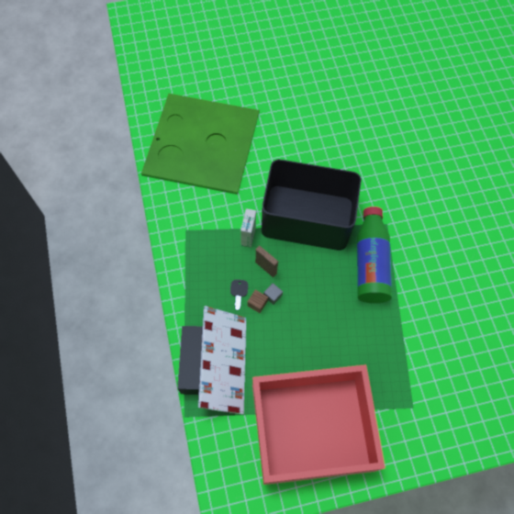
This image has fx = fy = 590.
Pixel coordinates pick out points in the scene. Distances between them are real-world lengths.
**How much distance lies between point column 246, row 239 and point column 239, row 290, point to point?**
approximately 7.8 centimeters

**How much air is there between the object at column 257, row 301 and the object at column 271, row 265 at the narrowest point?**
approximately 3.7 centimeters

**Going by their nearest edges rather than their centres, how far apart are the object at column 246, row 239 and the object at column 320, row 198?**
approximately 0.8 centimeters

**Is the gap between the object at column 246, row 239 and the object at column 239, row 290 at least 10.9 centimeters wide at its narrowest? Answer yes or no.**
no

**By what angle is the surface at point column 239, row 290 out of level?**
approximately 1°

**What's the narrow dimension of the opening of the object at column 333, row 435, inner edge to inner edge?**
approximately 11.5 centimeters

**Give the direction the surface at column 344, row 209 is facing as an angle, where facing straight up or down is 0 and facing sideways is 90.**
approximately 0°

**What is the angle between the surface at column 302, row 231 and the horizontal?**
approximately 90°

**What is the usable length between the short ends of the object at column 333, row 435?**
approximately 13.6 centimeters

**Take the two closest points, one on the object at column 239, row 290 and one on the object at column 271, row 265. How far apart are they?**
approximately 3.2 centimeters

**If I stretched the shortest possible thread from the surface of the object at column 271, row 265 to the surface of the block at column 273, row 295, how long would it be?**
approximately 1.5 centimeters

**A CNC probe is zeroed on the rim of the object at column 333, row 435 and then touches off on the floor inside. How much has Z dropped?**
approximately 5.8 centimeters

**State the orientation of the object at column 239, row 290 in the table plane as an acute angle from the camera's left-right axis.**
approximately 85°

